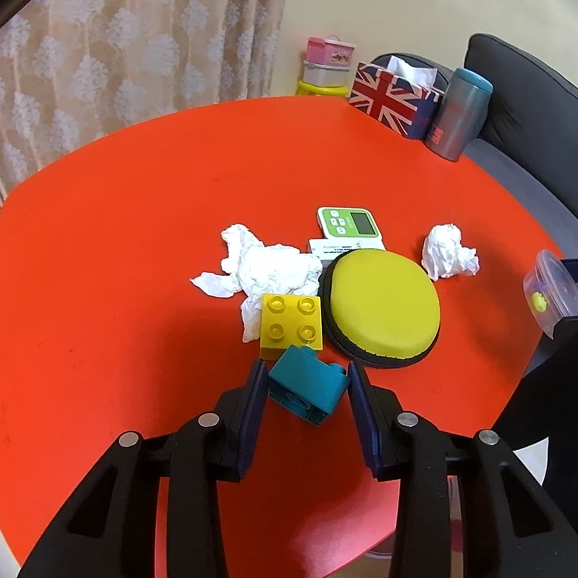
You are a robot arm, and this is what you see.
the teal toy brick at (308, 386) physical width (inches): 1.2
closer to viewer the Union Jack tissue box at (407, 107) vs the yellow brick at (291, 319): yellow brick
